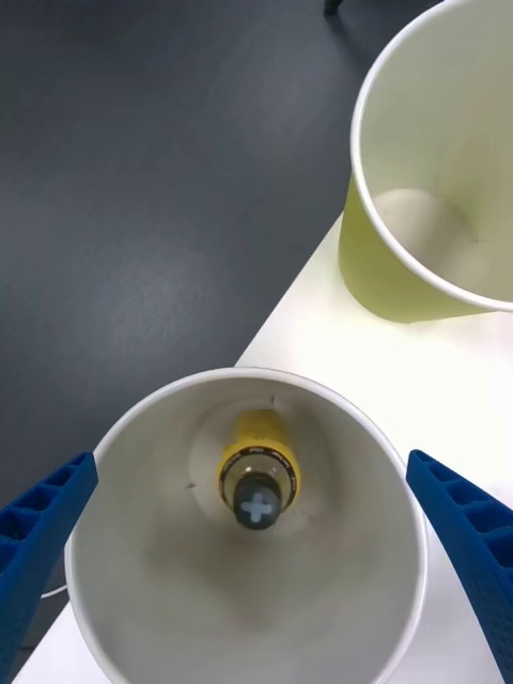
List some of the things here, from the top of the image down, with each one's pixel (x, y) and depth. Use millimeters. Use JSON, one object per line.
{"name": "paper cup", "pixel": [426, 229], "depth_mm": 494}
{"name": "paper cup", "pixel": [165, 585], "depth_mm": 319}

